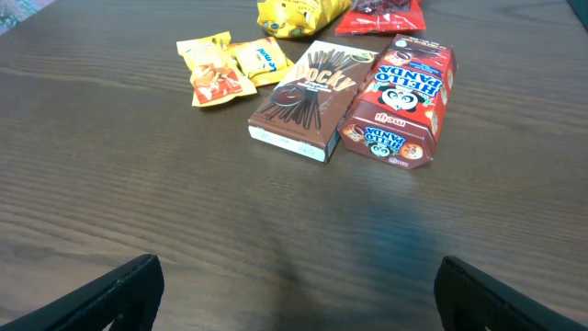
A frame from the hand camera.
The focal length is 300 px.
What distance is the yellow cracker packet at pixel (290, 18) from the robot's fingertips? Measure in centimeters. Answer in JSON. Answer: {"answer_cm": 33.4}
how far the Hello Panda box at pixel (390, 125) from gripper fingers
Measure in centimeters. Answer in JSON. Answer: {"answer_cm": 17.2}
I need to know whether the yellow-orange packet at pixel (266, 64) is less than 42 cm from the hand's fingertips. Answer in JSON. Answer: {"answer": true}
